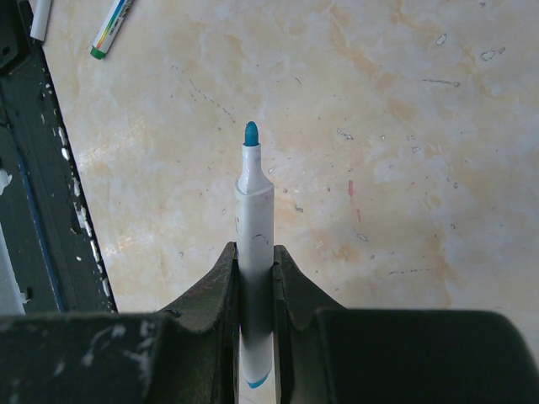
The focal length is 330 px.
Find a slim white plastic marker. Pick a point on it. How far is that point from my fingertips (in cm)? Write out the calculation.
Where the fingertips would meet: at (261, 249), depth ≈ 14.9 cm
Slim white plastic marker: at (255, 189), depth ≈ 10.1 cm
Ahead = object depth − fingertip depth = 10.1 − 14.9 = -4.8 cm
Right of the fingertips ≈ 0.0 cm
Down from the fingertips ≈ -2.5 cm
Straight-line distance = √(ahead² + right² + down²) = √((-4.8)² + 0.0² + (-2.5)²) = 5.4 cm
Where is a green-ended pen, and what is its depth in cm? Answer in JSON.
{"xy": [120, 12], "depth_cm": 24.8}
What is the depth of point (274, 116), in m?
0.214
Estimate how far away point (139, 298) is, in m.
0.275
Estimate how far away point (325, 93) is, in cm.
20.0
